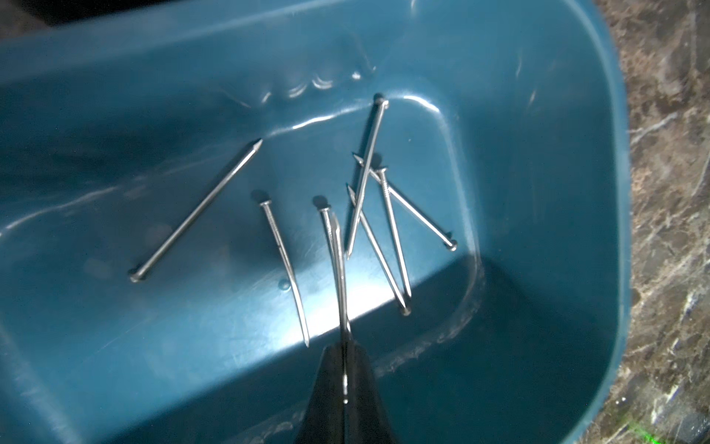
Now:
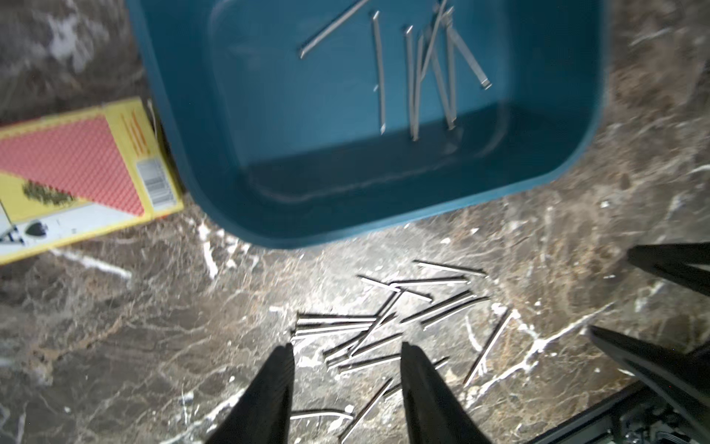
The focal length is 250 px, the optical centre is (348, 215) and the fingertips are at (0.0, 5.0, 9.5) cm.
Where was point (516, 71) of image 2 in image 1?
[484, 215]
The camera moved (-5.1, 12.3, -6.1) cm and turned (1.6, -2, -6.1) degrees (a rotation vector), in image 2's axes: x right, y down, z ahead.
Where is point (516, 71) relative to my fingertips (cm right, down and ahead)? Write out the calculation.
In image 1: (484, 215)
Lens distortion: small
With the camera's turn undone = (484, 215) rotated by (-1.6, 2, 6.1) degrees = (495, 237)
Parallax in y = 237 − 71 = 166 px
Pixels from centre = 237 − 215 = 22 px
Depth = (focal length × move down − pixels from centre × move ahead) / parallax = (250 × 12.3 − 22 × (-6.1)) / 166 = (3075 − (-134.2)) / 166 = 3209.2 / 166 = 19.3 cm
Right of the camera ≈ 13.0 cm
Down from the camera ≈ -10.5 cm
From the fingertips = (right, down, depth) − fingertips = (13.0, -10.5, 19.3) − (0.0, 5.0, 9.5) = (13.0, -15.5, 9.8) cm
Between the fingers? no
